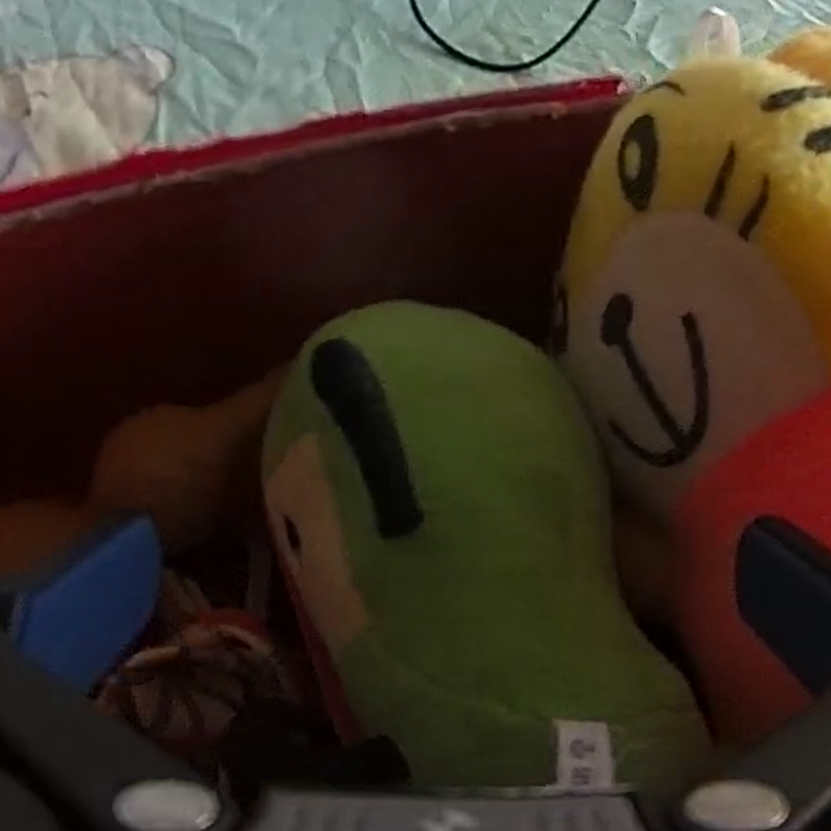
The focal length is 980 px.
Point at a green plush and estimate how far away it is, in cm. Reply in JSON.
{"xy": [436, 478], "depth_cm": 18.3}
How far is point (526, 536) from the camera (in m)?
0.180
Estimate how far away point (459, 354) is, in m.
0.208
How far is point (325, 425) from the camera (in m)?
0.195
